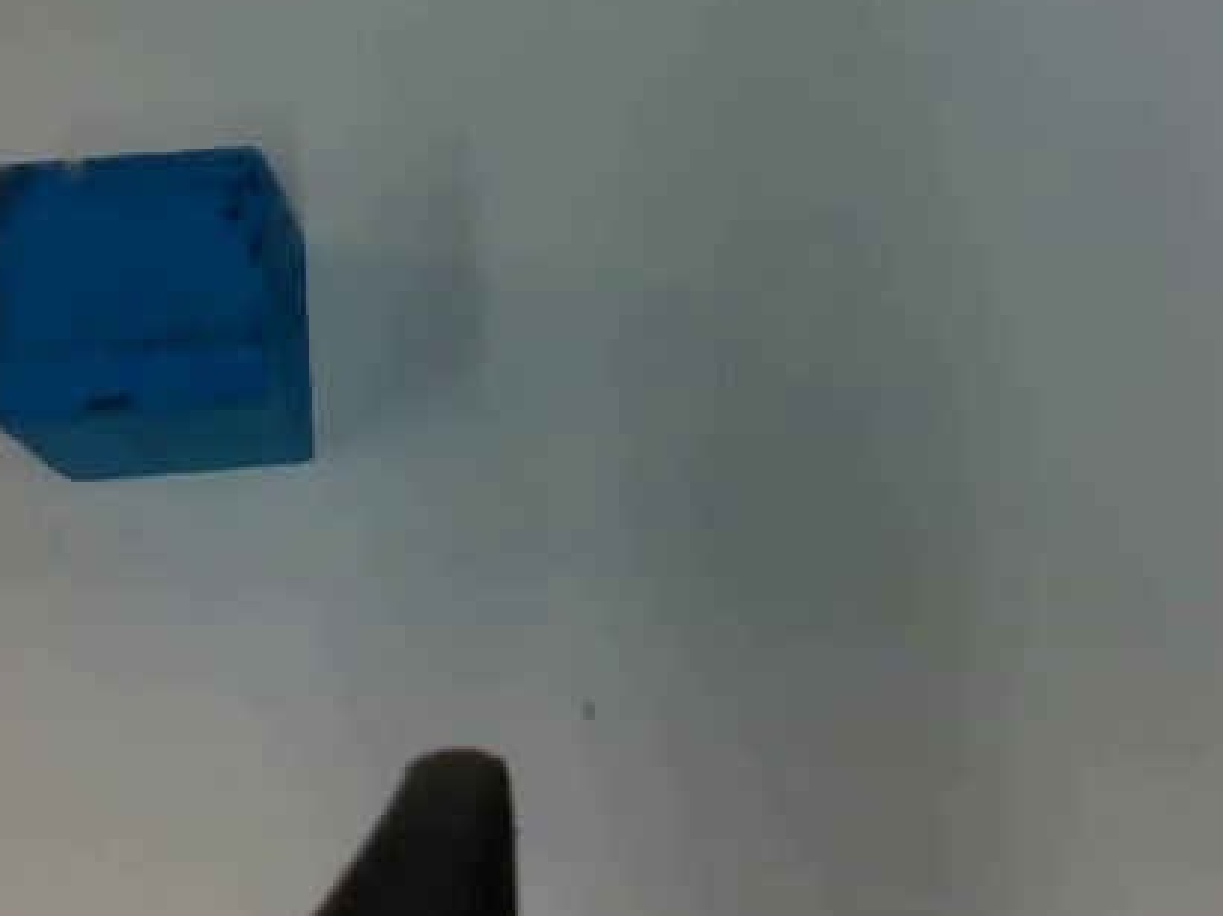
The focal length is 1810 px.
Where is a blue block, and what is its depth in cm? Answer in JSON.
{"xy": [150, 331], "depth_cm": 32.7}
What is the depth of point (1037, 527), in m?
0.364
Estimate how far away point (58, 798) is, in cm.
35.2
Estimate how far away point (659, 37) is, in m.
0.398
